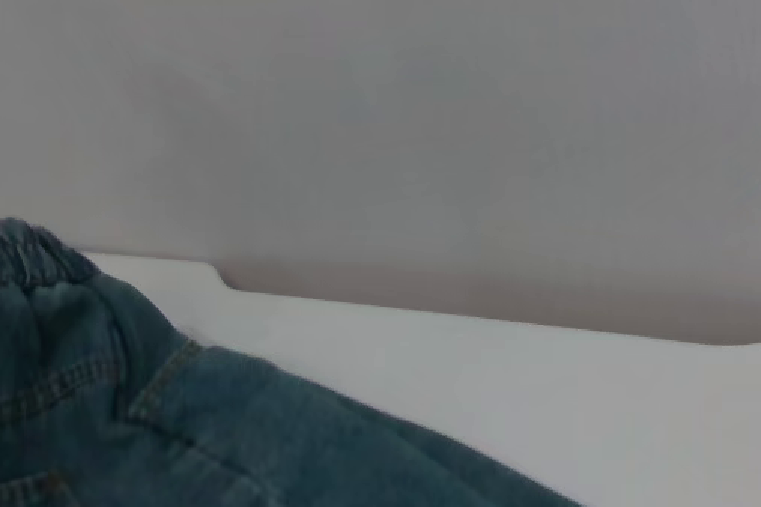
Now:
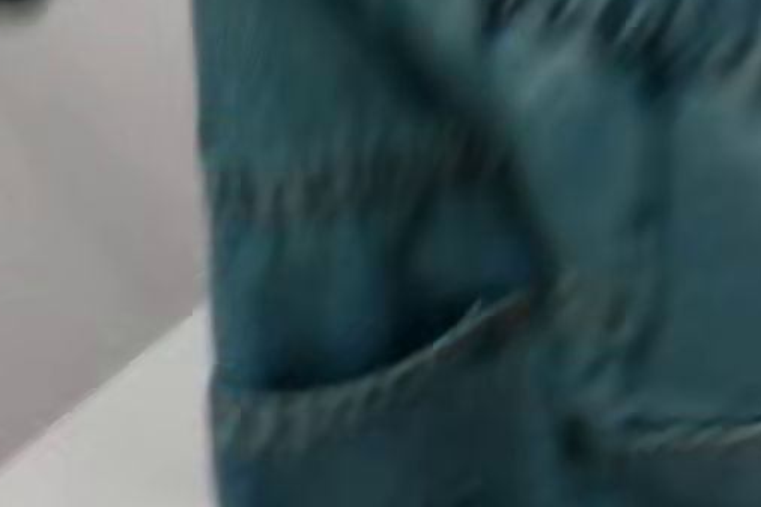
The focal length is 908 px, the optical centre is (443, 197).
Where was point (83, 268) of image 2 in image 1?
out of view
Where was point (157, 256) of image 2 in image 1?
out of view
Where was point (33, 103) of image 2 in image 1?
out of view
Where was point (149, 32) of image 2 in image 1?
out of view
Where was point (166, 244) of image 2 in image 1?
out of view
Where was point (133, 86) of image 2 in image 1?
out of view
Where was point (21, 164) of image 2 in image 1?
out of view
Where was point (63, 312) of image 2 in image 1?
out of view
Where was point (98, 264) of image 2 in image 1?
out of view
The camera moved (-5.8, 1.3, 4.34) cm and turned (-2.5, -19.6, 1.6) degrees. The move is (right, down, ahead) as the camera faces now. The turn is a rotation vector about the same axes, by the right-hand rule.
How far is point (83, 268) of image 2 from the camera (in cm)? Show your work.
In image 1: out of view, so can't triangulate
Depth by eye ~ 97.8 cm
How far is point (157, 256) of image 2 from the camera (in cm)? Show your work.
In image 1: out of view, so can't triangulate
Depth by eye ~ 97.4 cm
